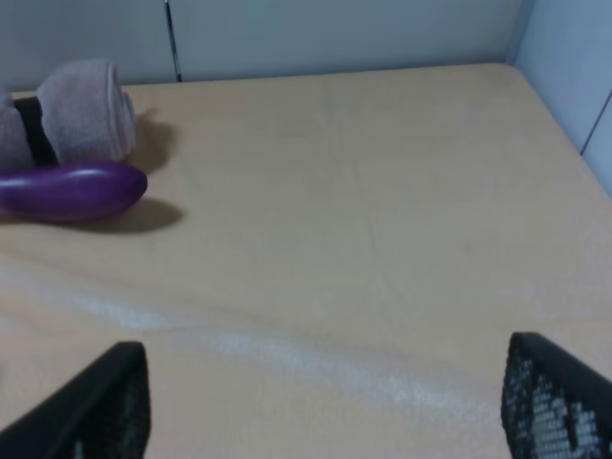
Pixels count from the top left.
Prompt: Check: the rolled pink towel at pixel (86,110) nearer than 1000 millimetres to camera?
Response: Yes.

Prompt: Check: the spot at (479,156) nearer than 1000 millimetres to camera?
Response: Yes.

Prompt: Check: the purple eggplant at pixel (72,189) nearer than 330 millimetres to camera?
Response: No.

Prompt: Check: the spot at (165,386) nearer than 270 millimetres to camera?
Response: No.

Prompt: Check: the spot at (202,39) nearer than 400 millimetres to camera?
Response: No.

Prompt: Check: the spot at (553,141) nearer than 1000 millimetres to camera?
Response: Yes.

